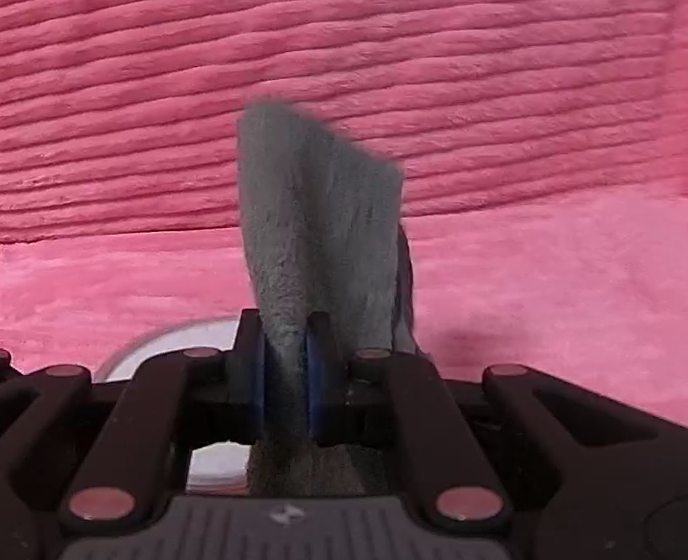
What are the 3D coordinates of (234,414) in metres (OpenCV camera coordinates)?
(-0.017, 0.021, 0.095)

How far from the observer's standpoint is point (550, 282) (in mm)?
380

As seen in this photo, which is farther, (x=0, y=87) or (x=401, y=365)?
(x=0, y=87)

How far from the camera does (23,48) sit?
37.2 cm

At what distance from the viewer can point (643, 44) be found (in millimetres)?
418

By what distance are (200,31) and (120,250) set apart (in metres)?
0.160

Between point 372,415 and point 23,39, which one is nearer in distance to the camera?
point 372,415

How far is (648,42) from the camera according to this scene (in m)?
0.417

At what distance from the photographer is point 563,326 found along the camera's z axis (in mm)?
341

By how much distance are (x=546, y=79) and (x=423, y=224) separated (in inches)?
5.51

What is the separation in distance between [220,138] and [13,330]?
19.1 centimetres

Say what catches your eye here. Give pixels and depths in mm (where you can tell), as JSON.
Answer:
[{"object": "grey cloth", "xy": [321, 224]}, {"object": "pink blanket", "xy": [636, 309], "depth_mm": 345}]

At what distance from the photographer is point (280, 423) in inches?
4.55

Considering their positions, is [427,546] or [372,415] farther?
[372,415]

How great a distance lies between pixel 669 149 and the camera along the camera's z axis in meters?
0.460

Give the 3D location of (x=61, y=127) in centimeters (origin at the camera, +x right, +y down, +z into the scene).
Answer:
(-20.0, -10.4, 40.2)

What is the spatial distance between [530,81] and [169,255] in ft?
0.922

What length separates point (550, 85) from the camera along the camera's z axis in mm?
425
